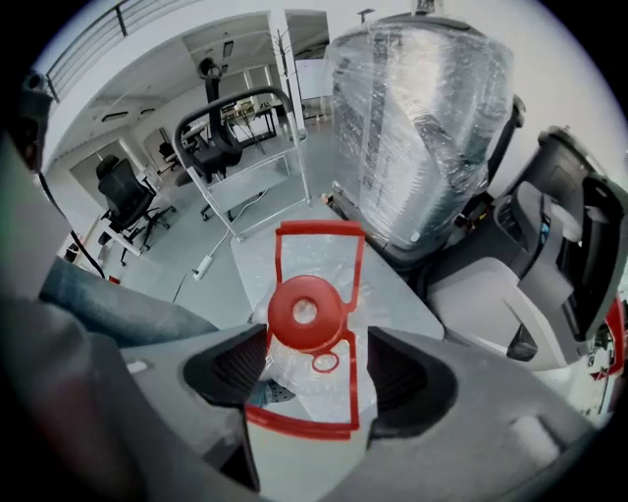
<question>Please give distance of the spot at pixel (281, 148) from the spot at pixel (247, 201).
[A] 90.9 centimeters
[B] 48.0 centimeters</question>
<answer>A</answer>
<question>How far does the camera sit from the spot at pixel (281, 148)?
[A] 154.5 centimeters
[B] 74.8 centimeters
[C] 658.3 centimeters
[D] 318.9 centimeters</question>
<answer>A</answer>
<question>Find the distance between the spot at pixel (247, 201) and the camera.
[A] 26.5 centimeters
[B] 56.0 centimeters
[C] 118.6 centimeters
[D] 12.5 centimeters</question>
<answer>C</answer>
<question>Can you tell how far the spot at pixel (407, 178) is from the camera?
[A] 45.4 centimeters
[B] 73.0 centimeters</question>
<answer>A</answer>
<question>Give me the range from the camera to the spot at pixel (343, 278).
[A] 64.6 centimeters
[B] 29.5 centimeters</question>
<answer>A</answer>
